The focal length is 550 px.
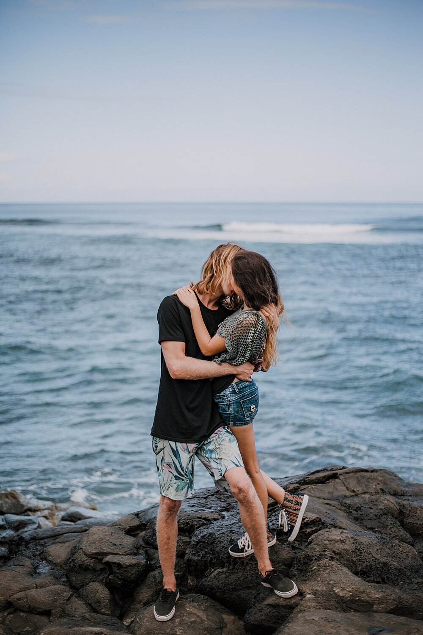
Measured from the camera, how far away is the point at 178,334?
3689 mm

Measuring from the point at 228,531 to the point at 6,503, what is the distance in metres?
3.60

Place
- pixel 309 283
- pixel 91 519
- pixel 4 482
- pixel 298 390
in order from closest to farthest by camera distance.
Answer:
pixel 91 519, pixel 4 482, pixel 298 390, pixel 309 283

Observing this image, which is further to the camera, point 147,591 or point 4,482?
point 4,482

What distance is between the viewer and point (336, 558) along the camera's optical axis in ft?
13.0

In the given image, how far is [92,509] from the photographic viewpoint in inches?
274

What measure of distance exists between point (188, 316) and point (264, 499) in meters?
1.45

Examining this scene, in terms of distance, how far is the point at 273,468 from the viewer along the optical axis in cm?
805

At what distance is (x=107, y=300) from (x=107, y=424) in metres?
11.1

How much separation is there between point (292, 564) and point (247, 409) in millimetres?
1231

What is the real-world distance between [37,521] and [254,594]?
11.0 feet

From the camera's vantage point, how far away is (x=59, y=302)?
19875 millimetres

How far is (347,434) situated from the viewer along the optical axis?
923 centimetres

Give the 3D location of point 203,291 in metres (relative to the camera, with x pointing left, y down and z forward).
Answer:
(0.05, -0.18, 3.80)

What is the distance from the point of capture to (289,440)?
898cm

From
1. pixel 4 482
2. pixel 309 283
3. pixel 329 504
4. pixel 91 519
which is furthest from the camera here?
pixel 309 283

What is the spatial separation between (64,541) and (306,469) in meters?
3.91

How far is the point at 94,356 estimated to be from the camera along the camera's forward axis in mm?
13852

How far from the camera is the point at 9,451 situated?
8.66 meters

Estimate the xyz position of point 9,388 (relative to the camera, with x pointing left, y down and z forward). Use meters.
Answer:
(4.19, 1.47, 11.40)

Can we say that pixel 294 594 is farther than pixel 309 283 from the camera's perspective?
No

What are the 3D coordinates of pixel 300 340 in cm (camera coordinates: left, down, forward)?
(-247, 63, 1536)

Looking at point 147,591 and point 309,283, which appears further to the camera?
point 309,283
